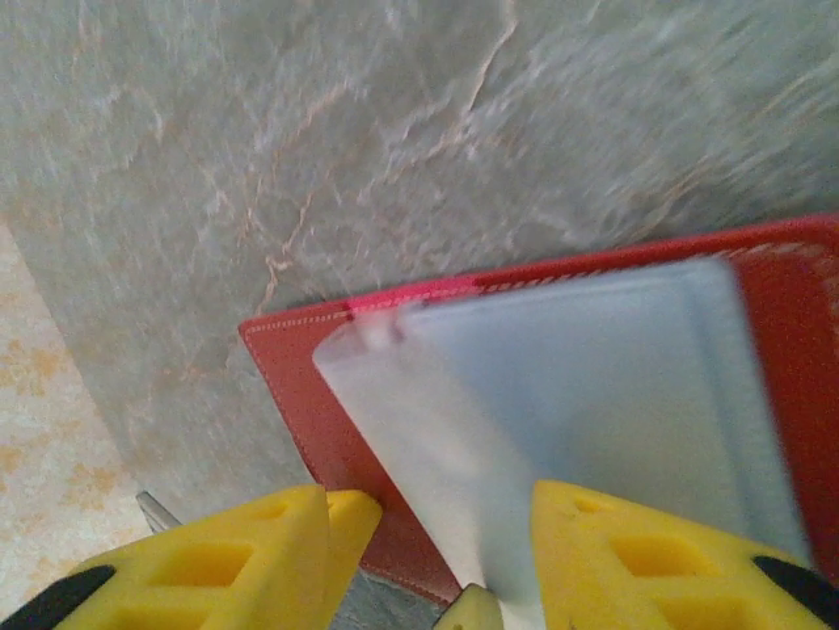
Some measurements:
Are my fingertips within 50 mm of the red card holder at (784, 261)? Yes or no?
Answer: no
